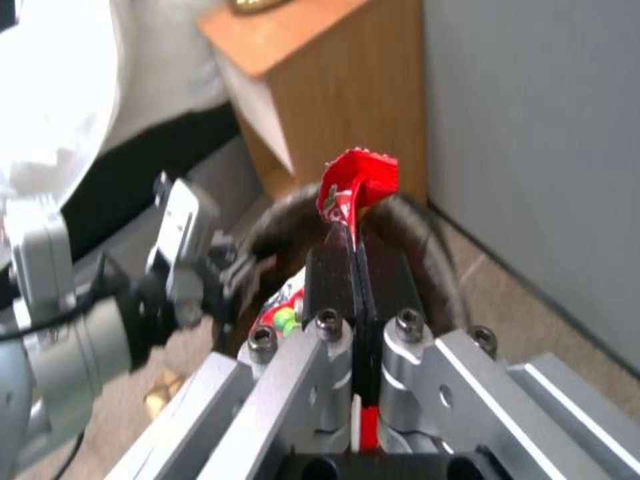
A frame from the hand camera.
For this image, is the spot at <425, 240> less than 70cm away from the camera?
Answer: yes
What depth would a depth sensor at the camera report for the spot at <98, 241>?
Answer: 73.4cm
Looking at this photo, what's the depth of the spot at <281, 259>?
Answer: 38.2cm
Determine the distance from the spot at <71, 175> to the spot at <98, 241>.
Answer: 15.3cm
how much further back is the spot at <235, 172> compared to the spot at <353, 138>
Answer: 24.4cm
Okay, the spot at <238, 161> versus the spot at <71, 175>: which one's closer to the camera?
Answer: the spot at <71, 175>
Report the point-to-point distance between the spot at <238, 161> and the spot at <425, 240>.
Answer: 66.8cm
